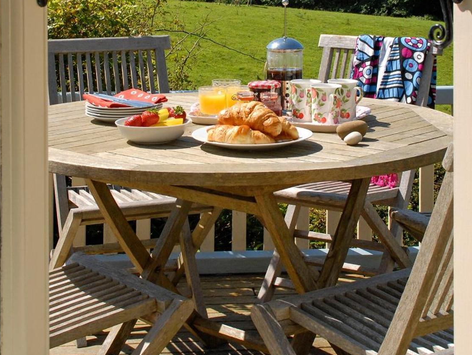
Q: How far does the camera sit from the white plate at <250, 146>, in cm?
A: 254.9cm.
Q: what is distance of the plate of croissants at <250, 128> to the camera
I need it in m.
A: 2.599m.
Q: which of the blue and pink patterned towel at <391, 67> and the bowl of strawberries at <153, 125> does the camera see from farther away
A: The blue and pink patterned towel.
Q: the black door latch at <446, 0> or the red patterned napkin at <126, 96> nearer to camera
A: The black door latch.
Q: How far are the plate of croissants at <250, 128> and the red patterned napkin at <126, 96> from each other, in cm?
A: 50.5cm.
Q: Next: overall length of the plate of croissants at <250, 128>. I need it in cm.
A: 25.7cm.
